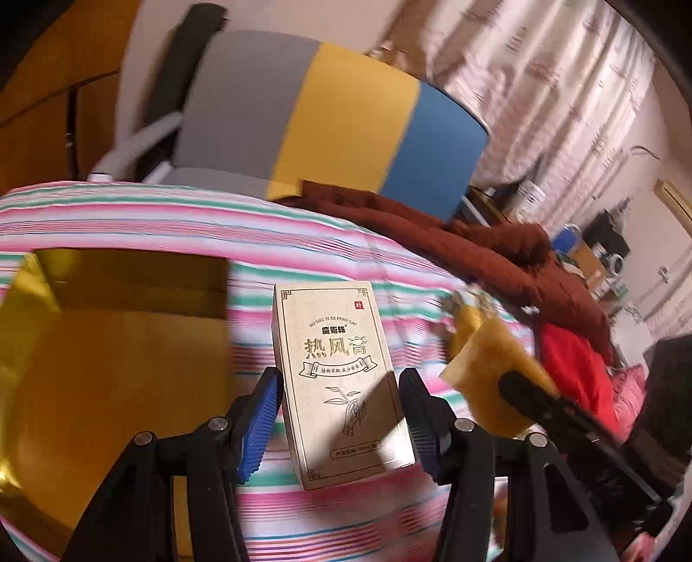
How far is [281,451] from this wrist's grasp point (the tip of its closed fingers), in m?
0.117

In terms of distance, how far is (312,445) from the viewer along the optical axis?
98 millimetres

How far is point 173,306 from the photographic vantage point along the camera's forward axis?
231 millimetres

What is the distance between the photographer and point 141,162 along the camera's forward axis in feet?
2.303

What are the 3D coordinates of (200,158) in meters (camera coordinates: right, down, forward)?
(-0.472, -0.484, 0.713)

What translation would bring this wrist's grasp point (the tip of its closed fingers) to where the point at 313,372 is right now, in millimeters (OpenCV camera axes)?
(-11, -4, -19)

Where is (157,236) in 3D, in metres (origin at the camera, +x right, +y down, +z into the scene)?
(-0.233, -0.083, 0.276)

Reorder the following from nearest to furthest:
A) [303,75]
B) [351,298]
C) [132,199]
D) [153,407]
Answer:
[351,298] < [153,407] < [132,199] < [303,75]

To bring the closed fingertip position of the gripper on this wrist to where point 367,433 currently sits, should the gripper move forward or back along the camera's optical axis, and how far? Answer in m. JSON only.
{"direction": "back", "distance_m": 0.026}

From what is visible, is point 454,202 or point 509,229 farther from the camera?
point 454,202

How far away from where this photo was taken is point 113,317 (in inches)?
7.58

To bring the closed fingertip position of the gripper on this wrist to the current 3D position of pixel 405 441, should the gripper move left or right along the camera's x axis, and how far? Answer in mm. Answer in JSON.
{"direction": "right", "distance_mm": 30}

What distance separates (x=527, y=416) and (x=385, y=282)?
0.273 metres

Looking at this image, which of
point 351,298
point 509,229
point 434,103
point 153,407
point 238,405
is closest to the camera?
point 238,405

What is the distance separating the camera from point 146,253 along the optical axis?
0.669 ft

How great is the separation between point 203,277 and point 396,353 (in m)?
0.226

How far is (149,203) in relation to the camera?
0.303m

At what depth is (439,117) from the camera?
2.470 feet

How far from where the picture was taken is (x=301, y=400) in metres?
0.105

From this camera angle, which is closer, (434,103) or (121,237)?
(121,237)

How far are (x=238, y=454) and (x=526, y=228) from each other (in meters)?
0.689

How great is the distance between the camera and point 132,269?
0.685 feet

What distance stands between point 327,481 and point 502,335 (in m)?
0.145

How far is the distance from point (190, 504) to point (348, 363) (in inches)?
3.42

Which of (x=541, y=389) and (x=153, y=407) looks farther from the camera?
(x=153, y=407)

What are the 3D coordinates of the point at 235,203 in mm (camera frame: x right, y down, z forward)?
(-160, -150, 367)

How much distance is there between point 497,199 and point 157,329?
153.5 centimetres
